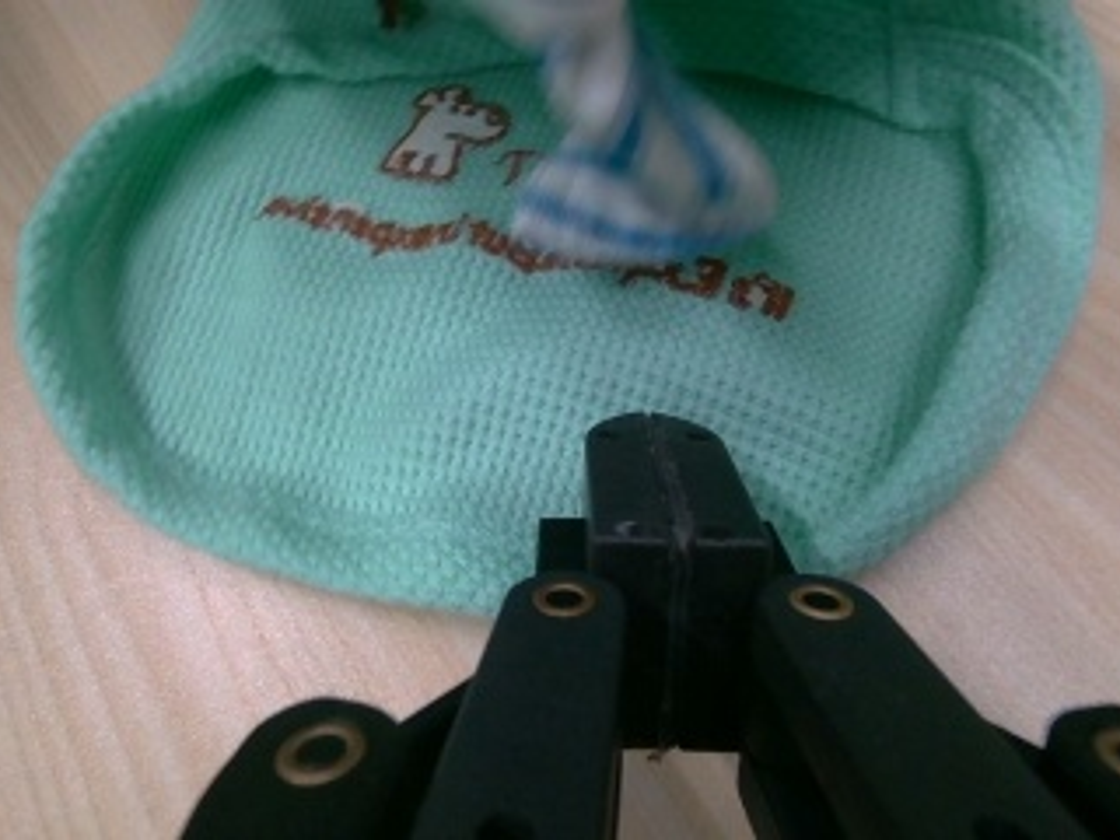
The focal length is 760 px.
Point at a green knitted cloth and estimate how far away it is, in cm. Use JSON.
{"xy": [330, 372], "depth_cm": 11.0}
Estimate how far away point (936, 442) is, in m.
0.104
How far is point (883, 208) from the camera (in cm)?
11.8
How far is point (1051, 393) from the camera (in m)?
0.116
